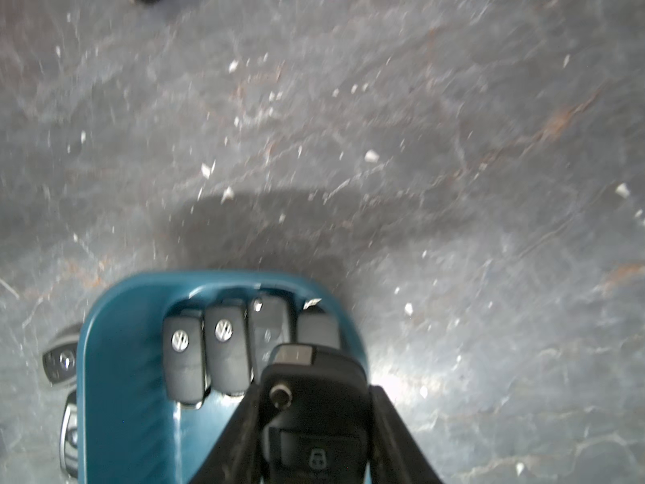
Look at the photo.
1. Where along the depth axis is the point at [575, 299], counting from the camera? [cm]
About 18.2 cm.
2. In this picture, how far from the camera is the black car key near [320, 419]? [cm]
About 7.7 cm.
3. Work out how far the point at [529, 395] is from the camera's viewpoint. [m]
About 0.188 m.
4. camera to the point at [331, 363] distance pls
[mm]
About 85 mm.
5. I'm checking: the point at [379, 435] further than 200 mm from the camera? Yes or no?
No.
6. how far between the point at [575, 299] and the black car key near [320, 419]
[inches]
About 7.9 in.
